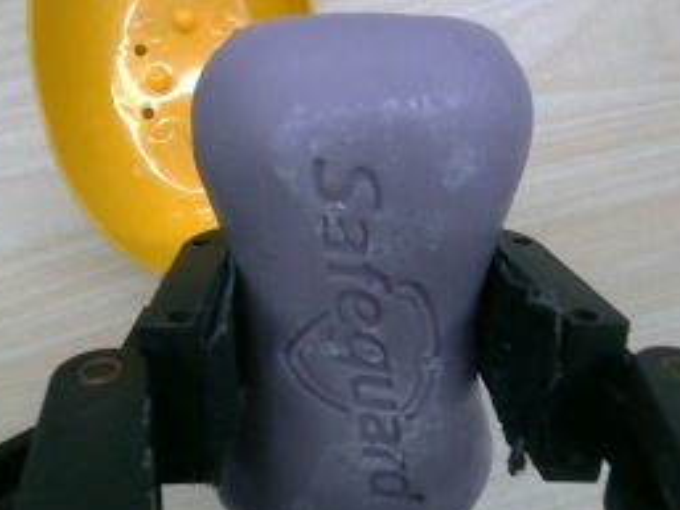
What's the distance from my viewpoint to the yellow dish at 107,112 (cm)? 16.8
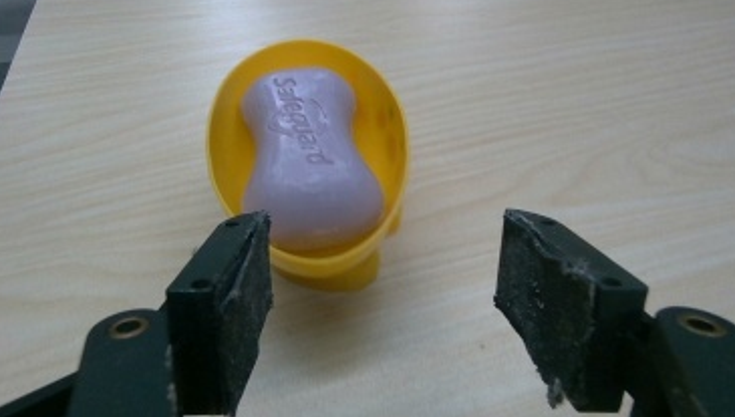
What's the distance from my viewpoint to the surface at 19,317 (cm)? 17.0
